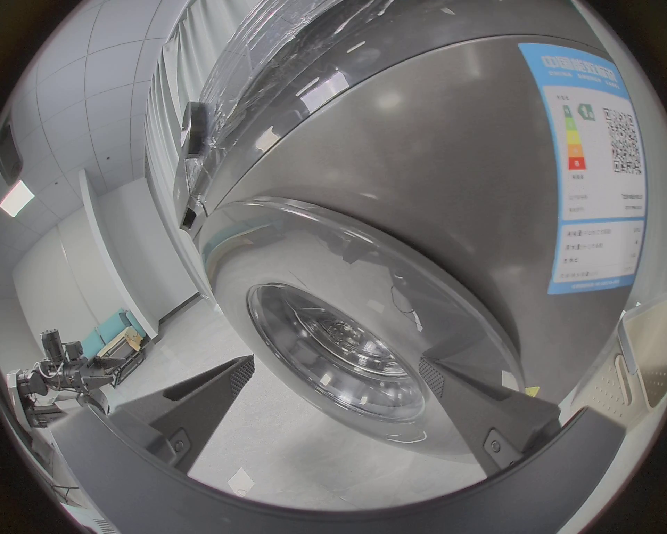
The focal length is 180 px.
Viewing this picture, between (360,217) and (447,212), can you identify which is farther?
(360,217)

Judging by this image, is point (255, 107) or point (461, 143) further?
point (255, 107)

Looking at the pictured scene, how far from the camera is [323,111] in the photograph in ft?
0.211

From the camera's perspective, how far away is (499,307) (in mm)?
66

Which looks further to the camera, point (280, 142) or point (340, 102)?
point (280, 142)

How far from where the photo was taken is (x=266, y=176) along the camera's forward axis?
0.100 m

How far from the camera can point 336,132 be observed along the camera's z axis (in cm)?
6.8

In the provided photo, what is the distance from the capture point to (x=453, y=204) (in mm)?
60

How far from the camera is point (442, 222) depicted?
0.066 m

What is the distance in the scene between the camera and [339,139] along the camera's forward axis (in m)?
0.069

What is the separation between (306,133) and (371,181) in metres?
0.040

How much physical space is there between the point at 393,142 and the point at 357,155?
1.6cm

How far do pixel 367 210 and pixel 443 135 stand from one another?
0.044m

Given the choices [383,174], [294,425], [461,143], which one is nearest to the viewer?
[461,143]

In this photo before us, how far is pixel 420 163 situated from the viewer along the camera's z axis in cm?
5.9

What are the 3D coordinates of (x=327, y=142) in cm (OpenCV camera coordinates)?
(-0.3, -5.6, 7.2)

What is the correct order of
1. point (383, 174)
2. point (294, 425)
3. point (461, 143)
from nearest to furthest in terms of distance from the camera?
point (461, 143)
point (383, 174)
point (294, 425)

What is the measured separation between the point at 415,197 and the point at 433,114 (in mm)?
33

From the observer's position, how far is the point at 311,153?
0.079 metres

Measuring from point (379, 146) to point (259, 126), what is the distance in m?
0.071

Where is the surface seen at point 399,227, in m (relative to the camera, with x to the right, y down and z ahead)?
(0.029, -0.017, 0.077)

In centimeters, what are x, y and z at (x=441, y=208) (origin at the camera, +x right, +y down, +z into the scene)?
(4.3, -2.3, 6.3)
